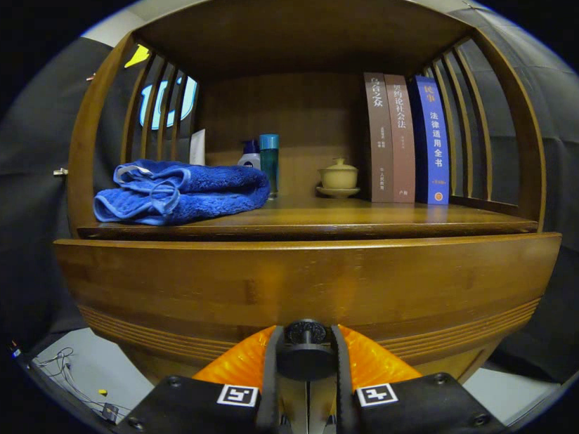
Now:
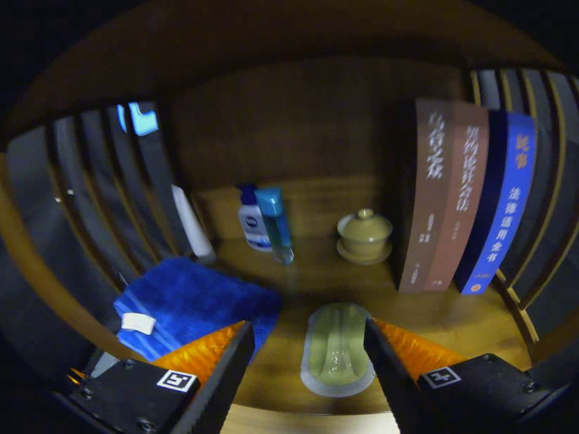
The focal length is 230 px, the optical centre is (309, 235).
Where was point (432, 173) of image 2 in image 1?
[376, 104]
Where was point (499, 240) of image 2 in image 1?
[438, 147]
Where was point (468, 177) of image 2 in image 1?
[400, 108]
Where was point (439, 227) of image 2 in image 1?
[390, 138]
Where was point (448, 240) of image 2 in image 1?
[399, 149]
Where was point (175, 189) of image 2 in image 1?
[194, 136]
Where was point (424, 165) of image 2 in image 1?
[371, 101]
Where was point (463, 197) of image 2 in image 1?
[400, 120]
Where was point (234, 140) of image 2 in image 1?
[247, 116]
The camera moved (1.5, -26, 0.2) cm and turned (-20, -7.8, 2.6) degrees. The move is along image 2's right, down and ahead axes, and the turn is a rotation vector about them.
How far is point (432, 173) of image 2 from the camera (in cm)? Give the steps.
In image 1: (376, 104)
Lens distortion: too large to triangulate
Depth by eye ≈ 17.9 cm
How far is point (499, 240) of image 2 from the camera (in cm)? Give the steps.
In image 1: (438, 147)
Lens distortion: too large to triangulate
Depth by eye ≈ 19.0 cm
